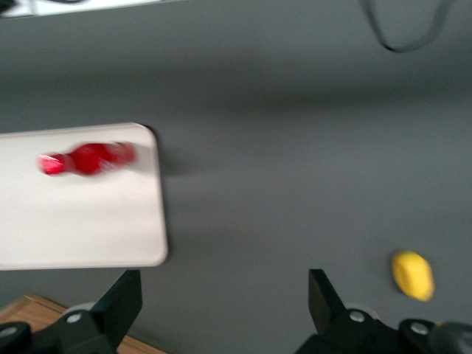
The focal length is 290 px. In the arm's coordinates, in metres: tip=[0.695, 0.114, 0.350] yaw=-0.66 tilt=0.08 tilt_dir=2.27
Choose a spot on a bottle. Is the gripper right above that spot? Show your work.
Bottle: pixel (88, 159)
Spot straight below the gripper: (249, 184)
Offset right in the image ~ -0.208 m
Offset up in the image ~ 0.055 m
Image right, in the arm's axes = (cos(yaw), sin(yaw)) = (cos(-0.66), sin(-0.66)) = (0.790, -0.613)
Image up, in the arm's axes = (-sin(yaw), cos(yaw)) = (0.613, 0.790)
Move = offset right * image right + offset up * image up = -0.208 * (0.790, -0.613) + 0.055 * (0.613, 0.790) = (-0.131, 0.171) m
Goal = tip + move = (0.695, 0.114) + (-0.131, 0.171) = (0.564, 0.285) m
Length of the move = sqrt((-0.131)**2 + 0.171**2) = 0.215 m
Lined up (within 0.02 m)? 0.215 >= 0.02, so no
